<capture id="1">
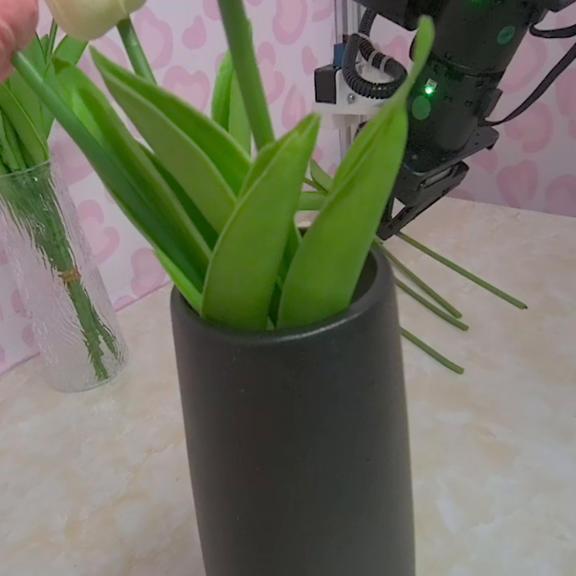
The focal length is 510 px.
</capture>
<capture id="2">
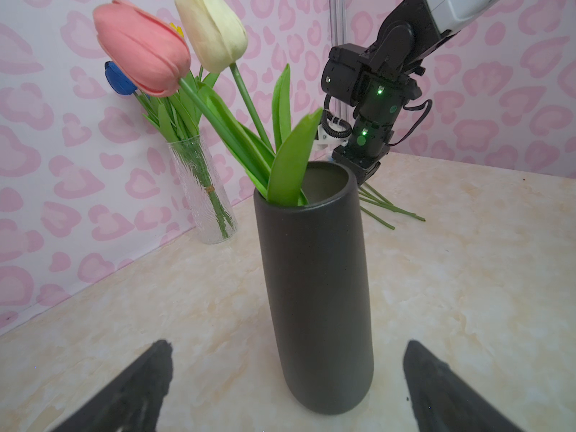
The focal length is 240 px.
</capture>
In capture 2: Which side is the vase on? left
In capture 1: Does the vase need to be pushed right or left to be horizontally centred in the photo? right
